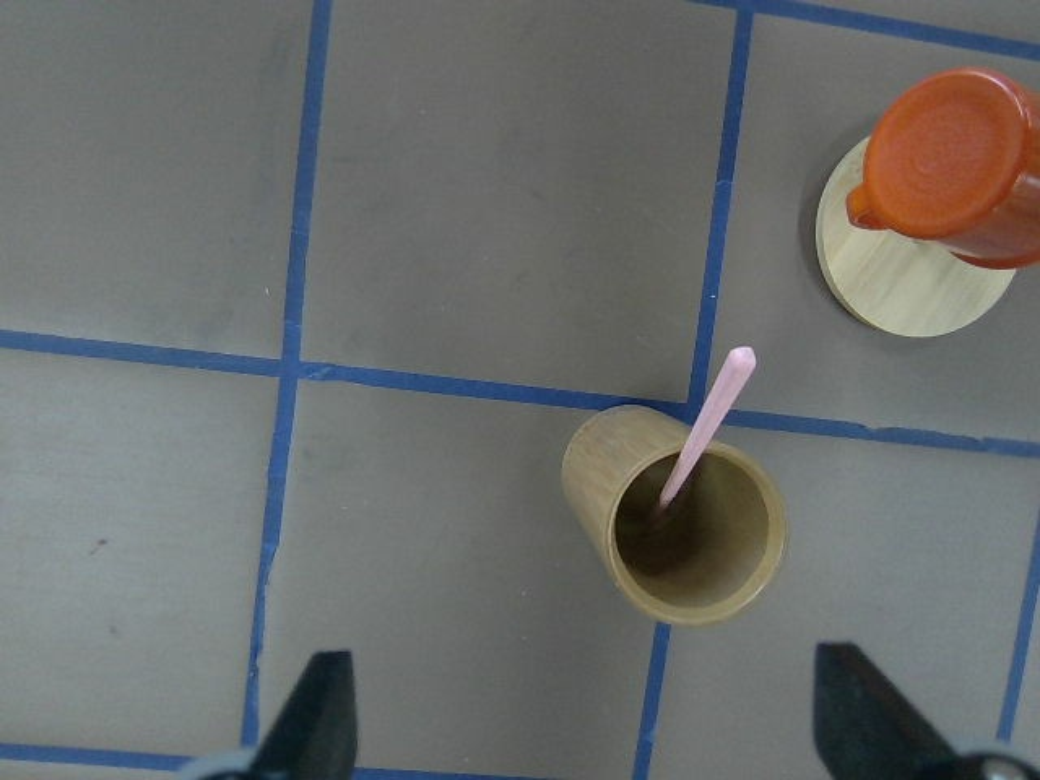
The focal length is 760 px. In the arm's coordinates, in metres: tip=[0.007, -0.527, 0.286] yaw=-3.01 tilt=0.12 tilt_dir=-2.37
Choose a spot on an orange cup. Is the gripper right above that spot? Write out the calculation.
Orange cup: pixel (951, 163)
Going straight down, the gripper lands at: (498, 471)
Error right in the image ≈ 0.169 m
Error up in the image ≈ 0.135 m
Image right, in the arm's axes = (cos(yaw), sin(yaw)) = (cos(-3.01), sin(-3.01)) = (-0.991, -0.131)
Image up, in the arm's axes = (-sin(yaw), cos(yaw)) = (0.131, -0.991)
Move = error right × image right + error up × image up = 0.169 × (-0.991, -0.131) + 0.135 × (0.131, -0.991) = (-0.150, -0.156) m
Target = tip + move = (0.007, -0.527) + (-0.150, -0.156) = (-0.143, -0.683) m
Distance to move = √((-0.150)² + (-0.156)²) = 0.216 m
Lined up (within 0.02 m)? 0.216 ≥ 0.02, so no
